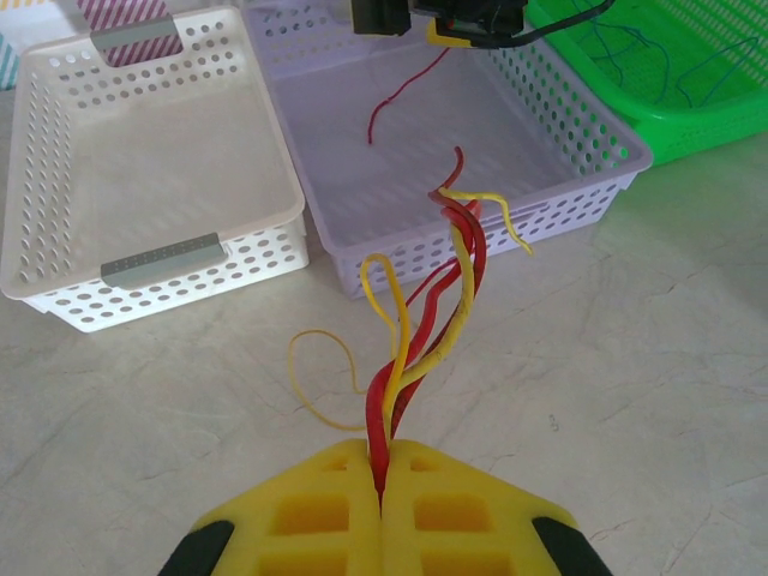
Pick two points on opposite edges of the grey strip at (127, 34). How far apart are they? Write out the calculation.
Real size: about 7.8 cm
Edge pixels: (93, 43), (173, 24)
Size in pixels = sqrt((173 - 93)^2 + (43 - 24)^2) = 82 px
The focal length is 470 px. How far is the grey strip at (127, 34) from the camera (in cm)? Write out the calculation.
Depth = focal length * real size / size in pixels = 470 * 7.8 / 82 = 44.7 cm
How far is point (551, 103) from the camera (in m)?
0.44
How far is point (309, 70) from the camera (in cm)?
53.7
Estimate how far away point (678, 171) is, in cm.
44.6
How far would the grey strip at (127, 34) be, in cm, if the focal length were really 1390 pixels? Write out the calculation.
Depth = focal length * real size / size in pixels = 1390 * 7.8 / 82 = 132.2 cm
